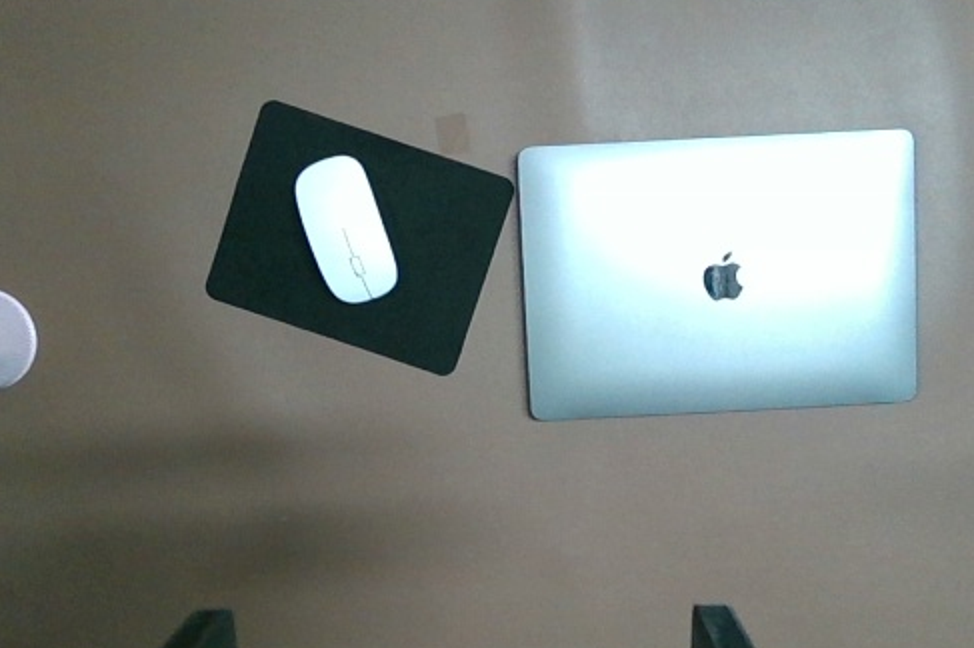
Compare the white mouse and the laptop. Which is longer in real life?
The laptop

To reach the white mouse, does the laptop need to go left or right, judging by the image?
Left

